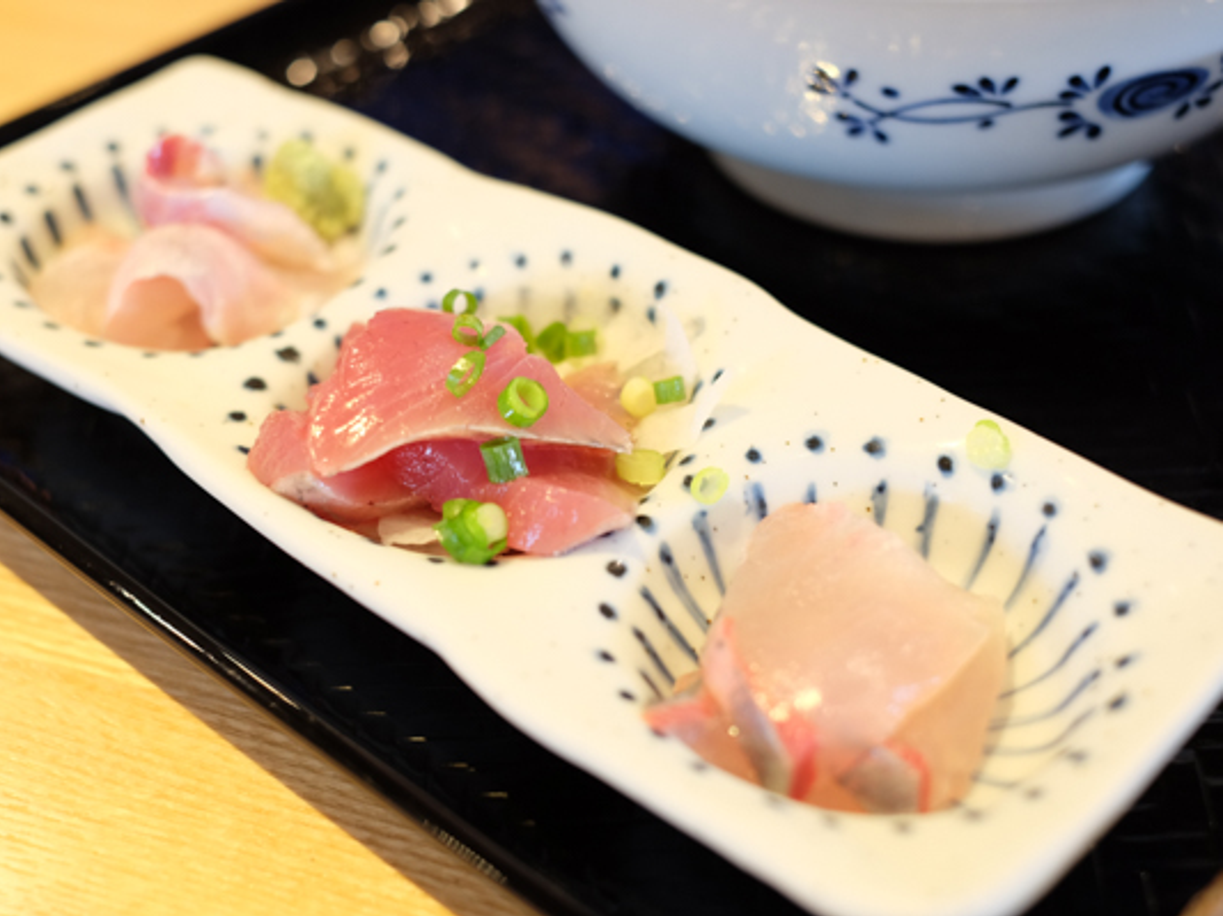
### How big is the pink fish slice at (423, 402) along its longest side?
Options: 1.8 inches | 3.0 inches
1.8 inches

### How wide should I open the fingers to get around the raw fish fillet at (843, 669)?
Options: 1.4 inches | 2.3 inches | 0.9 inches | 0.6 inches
1.4 inches

